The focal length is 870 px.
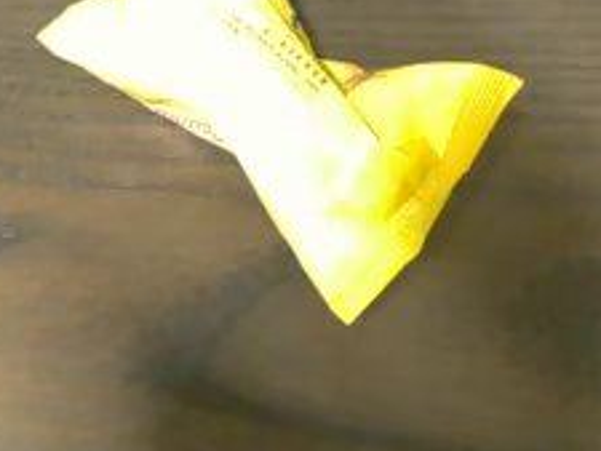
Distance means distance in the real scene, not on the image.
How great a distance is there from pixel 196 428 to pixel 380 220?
64 mm

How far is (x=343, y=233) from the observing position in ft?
0.635

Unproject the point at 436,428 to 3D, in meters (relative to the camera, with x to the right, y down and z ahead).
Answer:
(0.031, 0.047, 0.206)

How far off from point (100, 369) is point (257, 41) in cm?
8.6

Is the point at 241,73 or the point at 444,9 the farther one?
the point at 444,9

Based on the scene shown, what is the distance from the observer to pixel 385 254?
194mm

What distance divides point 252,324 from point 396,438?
0.141 ft

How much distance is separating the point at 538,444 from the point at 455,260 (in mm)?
48

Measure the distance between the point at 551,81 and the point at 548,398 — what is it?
89 mm

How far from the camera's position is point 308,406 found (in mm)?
205

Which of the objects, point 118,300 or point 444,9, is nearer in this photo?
point 118,300

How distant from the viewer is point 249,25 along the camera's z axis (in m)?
0.205

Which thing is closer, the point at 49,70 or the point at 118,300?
the point at 118,300

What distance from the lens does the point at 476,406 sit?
0.209 metres

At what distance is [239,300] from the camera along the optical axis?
214mm

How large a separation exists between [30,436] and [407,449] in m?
0.087

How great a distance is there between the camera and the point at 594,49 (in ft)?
0.838

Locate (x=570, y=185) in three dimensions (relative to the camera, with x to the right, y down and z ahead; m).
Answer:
(0.069, -0.010, 0.236)

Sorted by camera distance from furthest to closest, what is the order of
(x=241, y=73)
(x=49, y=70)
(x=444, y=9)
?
(x=444, y=9), (x=49, y=70), (x=241, y=73)

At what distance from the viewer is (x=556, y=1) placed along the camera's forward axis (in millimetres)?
261

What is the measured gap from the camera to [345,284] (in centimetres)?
19.6

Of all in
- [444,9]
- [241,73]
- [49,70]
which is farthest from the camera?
[444,9]

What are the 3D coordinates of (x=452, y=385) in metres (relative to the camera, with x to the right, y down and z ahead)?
(0.035, 0.038, 0.211)
